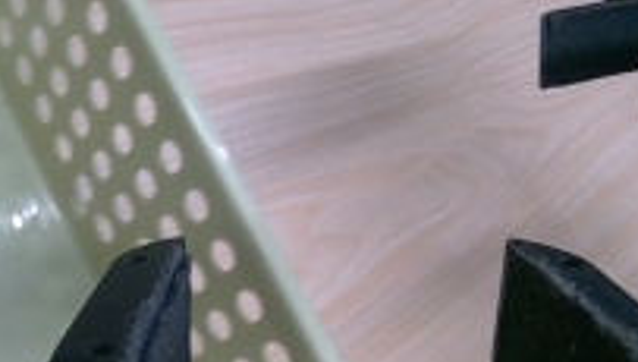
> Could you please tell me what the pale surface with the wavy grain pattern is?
It appears to be a tabletop or floor with a light wood-grain finish.
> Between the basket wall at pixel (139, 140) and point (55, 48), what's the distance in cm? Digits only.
4.6
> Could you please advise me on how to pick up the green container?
Grip it gently by its rim or side wall and lift it slowly, keeping it level.
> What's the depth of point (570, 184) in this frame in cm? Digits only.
43.9
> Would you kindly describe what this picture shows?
It shows part of a green plastic basket with round holes in its side, resting on a light wood-grain surface, with dark gripper fingers at the bottom edge and a black object at the upper right.
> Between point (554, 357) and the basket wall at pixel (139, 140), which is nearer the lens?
point (554, 357)
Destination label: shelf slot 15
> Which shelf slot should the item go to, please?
Shelf slot 15.
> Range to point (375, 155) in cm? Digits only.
34.2
